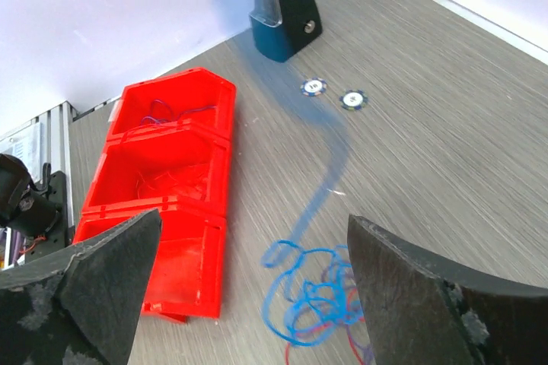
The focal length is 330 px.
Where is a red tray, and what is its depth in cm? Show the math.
Position in the image: (195, 95)
Endpoints: (115, 104), (233, 104)
Size in the image = 233 - 115 = 118 px
Physical size ≈ 18.9 cm
Distance from the camera = focal length · physical size / size in the image = 330 · 18.9 / 118 = 52.9 cm
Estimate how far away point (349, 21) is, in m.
0.59
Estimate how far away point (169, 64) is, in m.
0.75
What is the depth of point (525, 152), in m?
0.38
